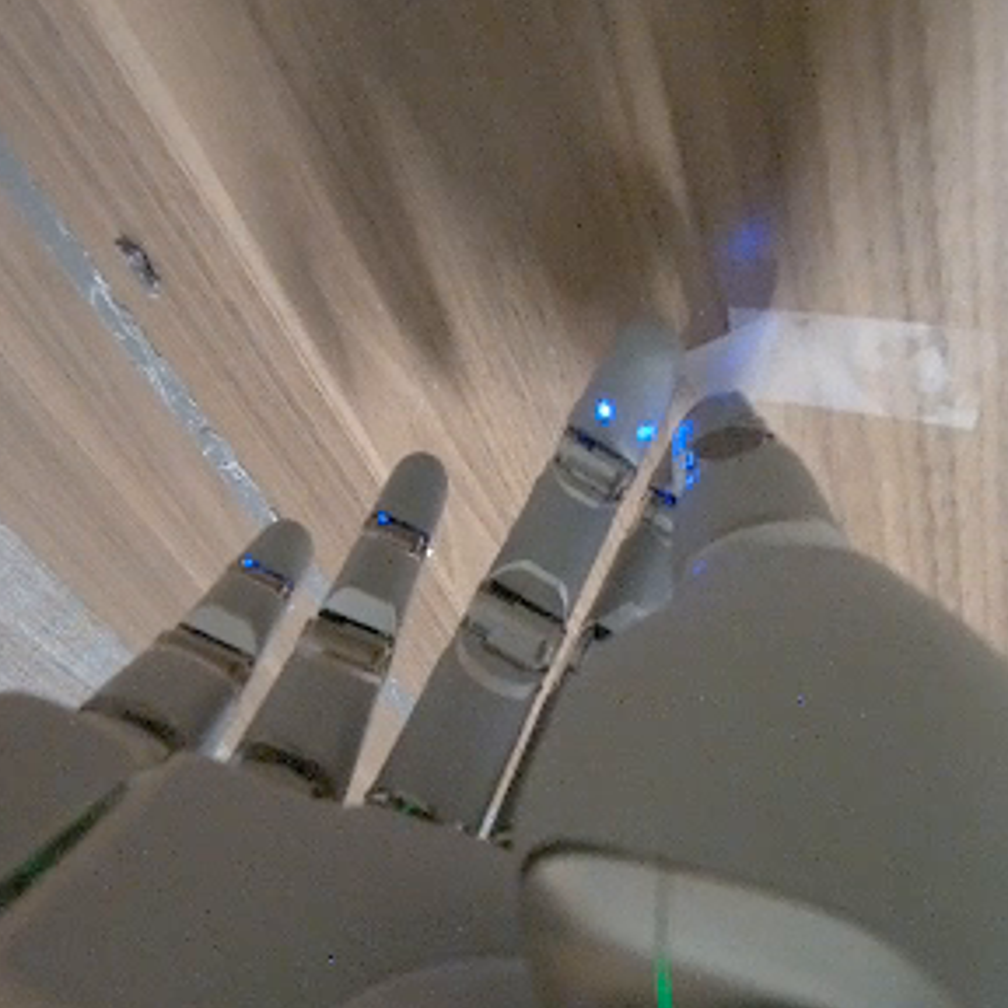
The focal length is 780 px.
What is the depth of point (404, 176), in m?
0.164
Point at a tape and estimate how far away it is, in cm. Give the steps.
Position in the image: (859, 365)
Edge pixels: (692, 353), (978, 379)
Size in pixels = sqrt((978 - 692)^2 + (379 - 353)^2) = 287 px
Actual size: about 5.2 cm
Distance = focal length * actual size / size in pixels = 780 * 5.2 / 287 = 14.1 cm
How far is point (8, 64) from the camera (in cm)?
19.5
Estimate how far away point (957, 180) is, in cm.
11.9
